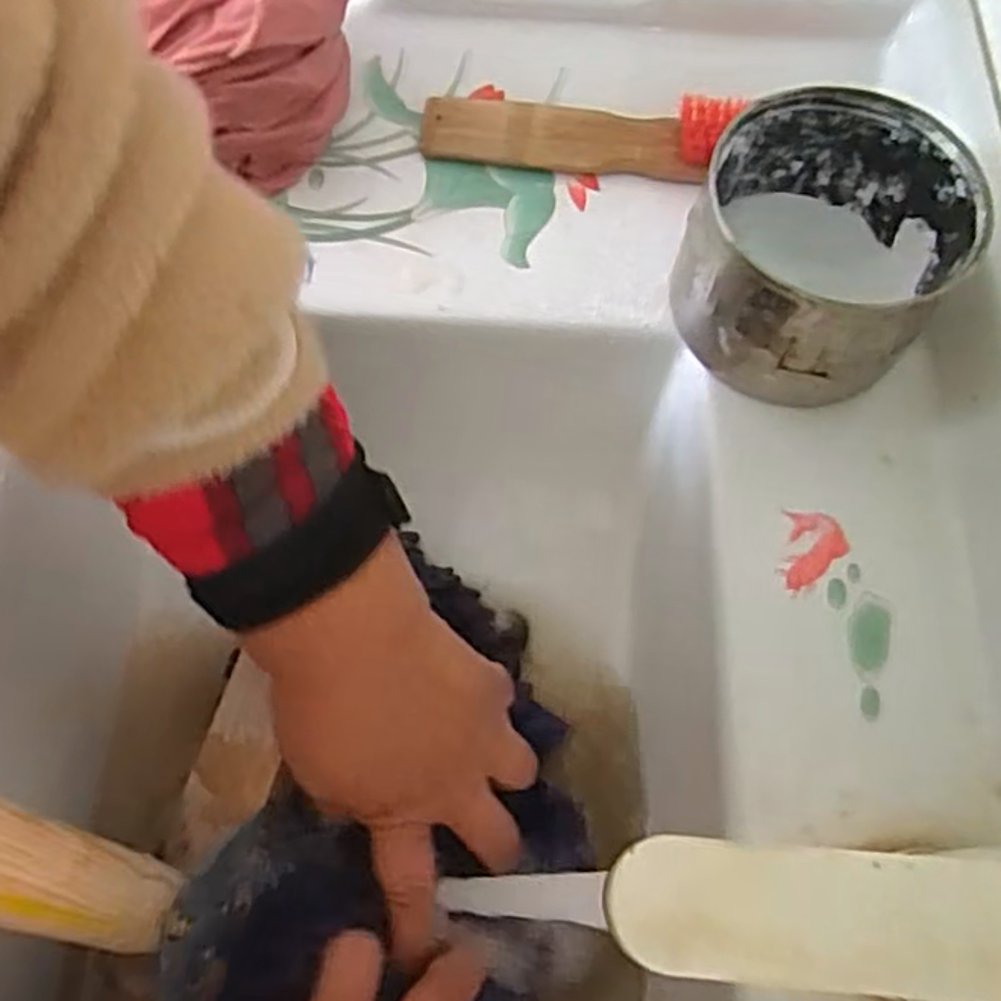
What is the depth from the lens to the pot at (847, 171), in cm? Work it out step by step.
Opposite edges: (678, 247), (988, 245)
Real size across the line of sight: about 12.4 cm
Size in pixels = sqrt((988 - 678)^2 + (247 - 245)^2) = 310 px
Focal length: about 920 px
Depth = focal length * real size / size in pixels = 920 * 12.4 / 310 = 36.8 cm
